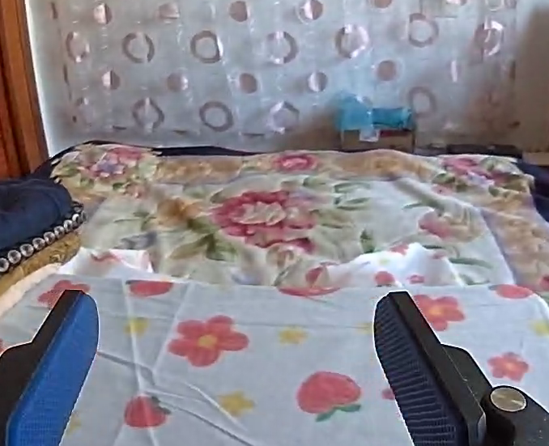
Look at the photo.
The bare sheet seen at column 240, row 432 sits 34 cm from the camera.
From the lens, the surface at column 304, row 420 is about 36 cm away.
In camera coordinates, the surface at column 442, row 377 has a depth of 8 cm.
